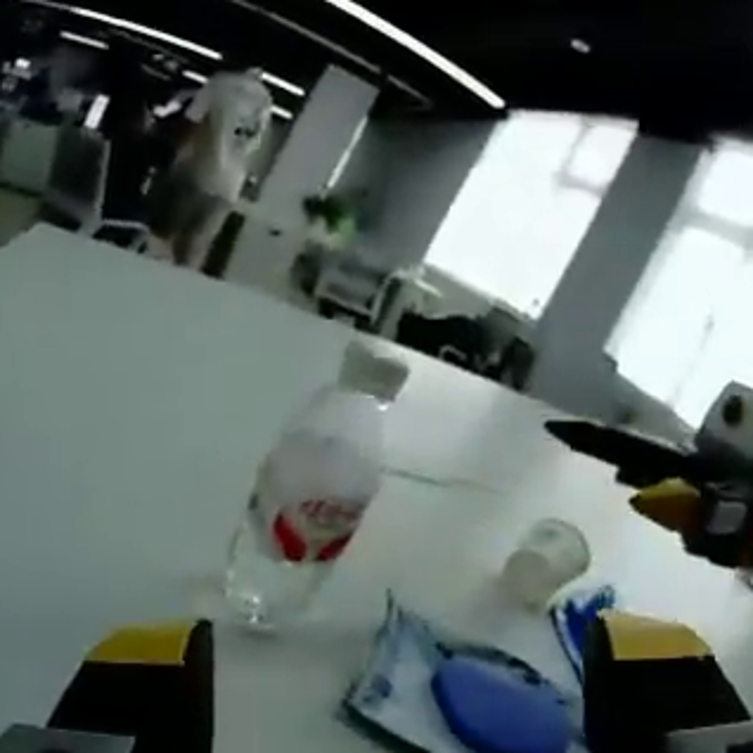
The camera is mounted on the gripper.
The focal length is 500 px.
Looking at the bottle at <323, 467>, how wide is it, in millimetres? 57 millimetres
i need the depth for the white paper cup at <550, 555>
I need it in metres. 0.424 metres
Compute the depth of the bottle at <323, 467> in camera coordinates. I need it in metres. 0.235 metres
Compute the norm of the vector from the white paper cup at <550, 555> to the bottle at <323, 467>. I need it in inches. 11.1 inches
